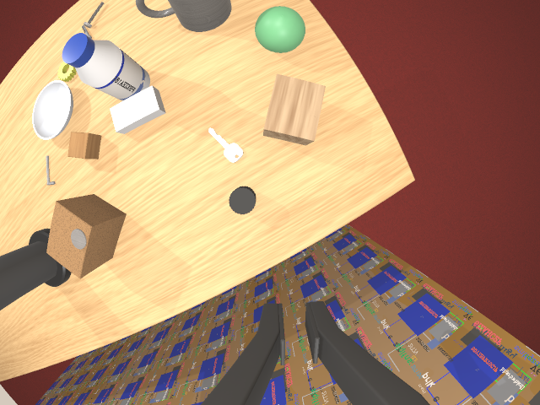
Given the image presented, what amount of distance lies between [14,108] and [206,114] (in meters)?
0.365

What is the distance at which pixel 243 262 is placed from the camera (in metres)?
0.303

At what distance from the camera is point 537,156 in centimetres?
127.6

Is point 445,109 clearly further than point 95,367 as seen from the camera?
Yes

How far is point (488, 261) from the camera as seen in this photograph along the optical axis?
135.5cm

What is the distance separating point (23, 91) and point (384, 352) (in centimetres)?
72.7

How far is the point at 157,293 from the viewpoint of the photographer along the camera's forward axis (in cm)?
30.5

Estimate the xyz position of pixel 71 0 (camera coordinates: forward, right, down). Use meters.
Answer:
(1.006, -1.403, -1.426)

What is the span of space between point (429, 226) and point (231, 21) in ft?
4.820

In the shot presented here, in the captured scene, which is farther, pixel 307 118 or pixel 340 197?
pixel 340 197

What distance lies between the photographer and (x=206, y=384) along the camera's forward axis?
453 millimetres

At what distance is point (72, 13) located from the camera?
0.802 ft

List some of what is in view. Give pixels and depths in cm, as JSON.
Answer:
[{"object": "cap", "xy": [242, 200], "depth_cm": 26.4}, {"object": "bottle", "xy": [105, 67], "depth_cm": 17.9}, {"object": "coin", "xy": [78, 239], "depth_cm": 21.2}, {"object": "key", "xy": [229, 148], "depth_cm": 28.2}, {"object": "block", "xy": [294, 110], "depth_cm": 23.7}, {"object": "box", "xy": [94, 227], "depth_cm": 22.0}]

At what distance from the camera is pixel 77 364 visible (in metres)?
0.864

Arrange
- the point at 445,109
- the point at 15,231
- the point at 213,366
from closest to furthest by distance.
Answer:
the point at 15,231 < the point at 213,366 < the point at 445,109

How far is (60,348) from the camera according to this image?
315 mm

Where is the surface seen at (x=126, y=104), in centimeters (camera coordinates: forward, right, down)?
(25.3, -16.7, -11.5)

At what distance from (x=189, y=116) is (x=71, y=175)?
192mm
